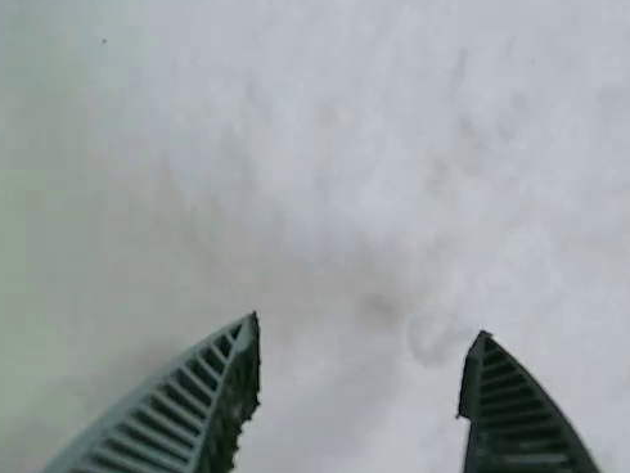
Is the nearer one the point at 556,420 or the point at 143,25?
the point at 556,420

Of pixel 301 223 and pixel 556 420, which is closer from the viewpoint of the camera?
pixel 556 420

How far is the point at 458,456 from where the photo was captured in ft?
0.47

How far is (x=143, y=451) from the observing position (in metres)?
0.09

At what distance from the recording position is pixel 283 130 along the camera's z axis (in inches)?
5.64

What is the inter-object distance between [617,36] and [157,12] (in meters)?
0.11

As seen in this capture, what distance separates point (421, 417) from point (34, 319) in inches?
3.96

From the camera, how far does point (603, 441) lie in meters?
0.14

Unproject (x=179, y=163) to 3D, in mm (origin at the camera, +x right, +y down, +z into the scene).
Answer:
(-34, -18, 145)

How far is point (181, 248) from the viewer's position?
0.15 m

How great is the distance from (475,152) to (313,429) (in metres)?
0.08

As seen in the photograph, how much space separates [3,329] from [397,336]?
101 millimetres

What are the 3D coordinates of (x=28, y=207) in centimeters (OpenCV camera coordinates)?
(-7.4, -0.7, 14.7)

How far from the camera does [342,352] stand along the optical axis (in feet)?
0.47

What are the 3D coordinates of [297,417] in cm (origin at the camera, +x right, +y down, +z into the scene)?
(-0.4, 4.5, 14.6)

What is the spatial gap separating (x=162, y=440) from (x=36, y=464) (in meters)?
0.08

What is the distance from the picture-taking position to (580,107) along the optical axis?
0.457 feet

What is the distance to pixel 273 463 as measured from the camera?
146 mm

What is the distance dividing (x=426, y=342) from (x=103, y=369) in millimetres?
81

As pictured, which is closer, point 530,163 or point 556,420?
point 556,420

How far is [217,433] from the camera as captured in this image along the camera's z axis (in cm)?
9.5
